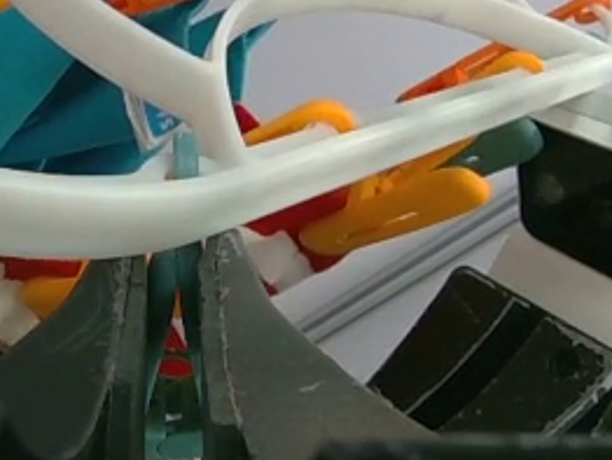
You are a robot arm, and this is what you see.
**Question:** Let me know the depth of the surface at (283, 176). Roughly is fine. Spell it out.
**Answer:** fifteen centimetres

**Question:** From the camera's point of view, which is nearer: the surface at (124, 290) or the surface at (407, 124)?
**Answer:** the surface at (124, 290)

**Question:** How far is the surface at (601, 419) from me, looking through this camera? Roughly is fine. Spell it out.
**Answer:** twenty-three centimetres

